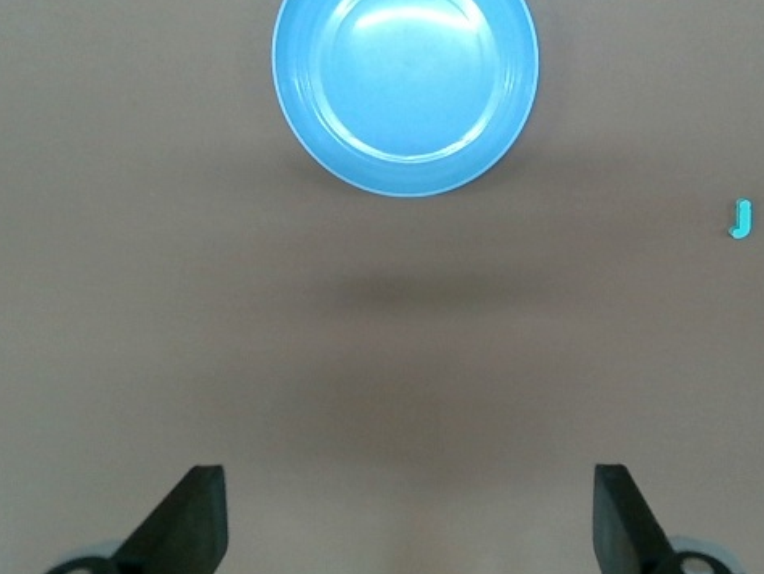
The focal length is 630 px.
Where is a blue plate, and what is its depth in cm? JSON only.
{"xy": [405, 57], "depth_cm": 48.2}
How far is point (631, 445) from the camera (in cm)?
59.3
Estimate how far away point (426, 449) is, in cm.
59.1
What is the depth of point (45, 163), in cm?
50.5
